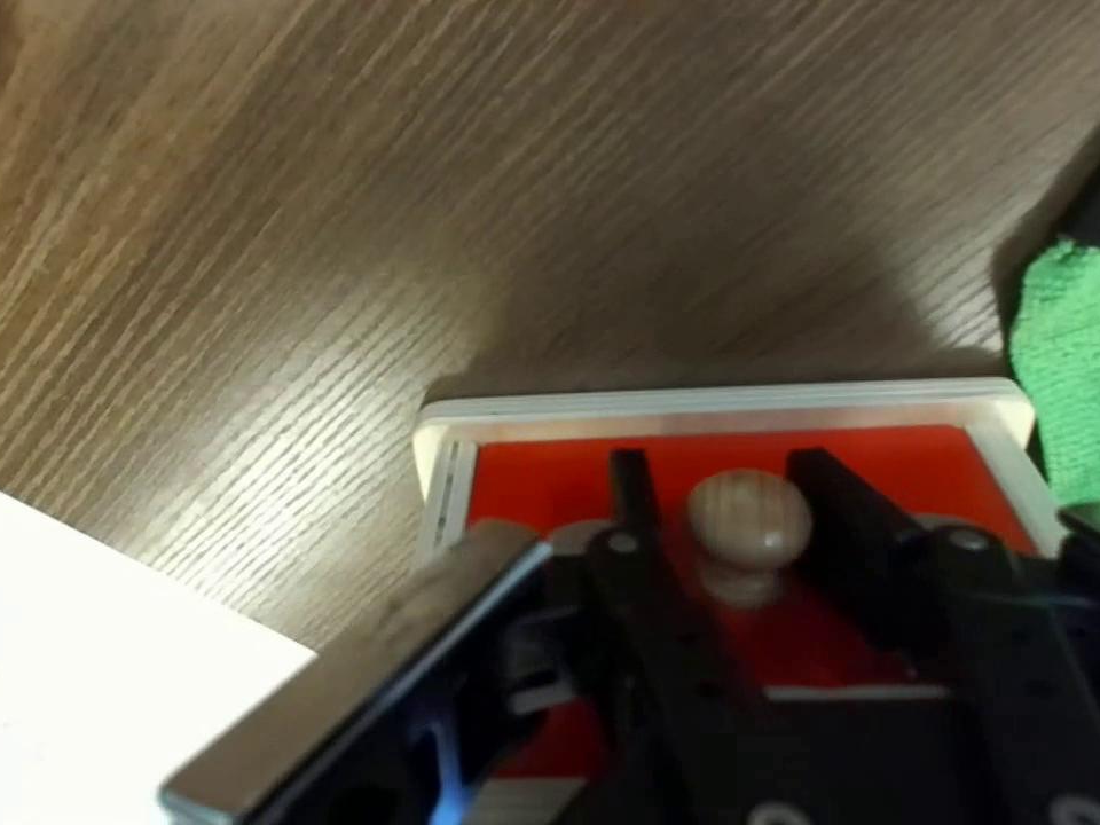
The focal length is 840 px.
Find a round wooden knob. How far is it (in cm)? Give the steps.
Position in the image: (751, 519)
Edge pixels: (740, 469), (767, 603)
Size in the image = √((767 − 740)² + (603 − 469)²) = 137 px
Real size ≈ 2.6 cm
Depth = focal length × real size / size in the image = 840 × 2.6 / 137 = 15.9 cm
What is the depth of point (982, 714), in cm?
8.2
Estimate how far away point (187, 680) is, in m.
1.401
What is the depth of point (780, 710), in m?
0.084
